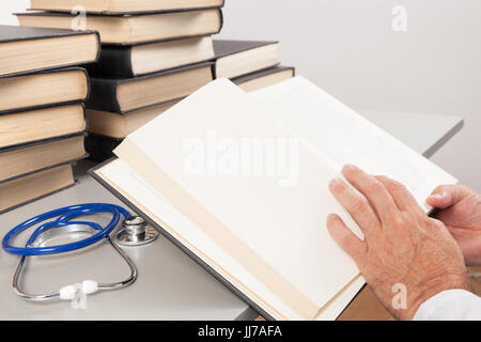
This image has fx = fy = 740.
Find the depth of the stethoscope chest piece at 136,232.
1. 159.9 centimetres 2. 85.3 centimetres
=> 2
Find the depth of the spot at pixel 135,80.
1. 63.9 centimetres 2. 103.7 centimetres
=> 2
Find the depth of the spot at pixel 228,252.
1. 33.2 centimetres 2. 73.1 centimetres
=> 2
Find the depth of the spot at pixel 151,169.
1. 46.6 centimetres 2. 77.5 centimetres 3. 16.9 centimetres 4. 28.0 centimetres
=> 2
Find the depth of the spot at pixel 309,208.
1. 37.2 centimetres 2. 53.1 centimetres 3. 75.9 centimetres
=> 3
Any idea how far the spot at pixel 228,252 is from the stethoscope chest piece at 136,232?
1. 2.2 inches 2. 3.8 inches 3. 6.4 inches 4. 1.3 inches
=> 3
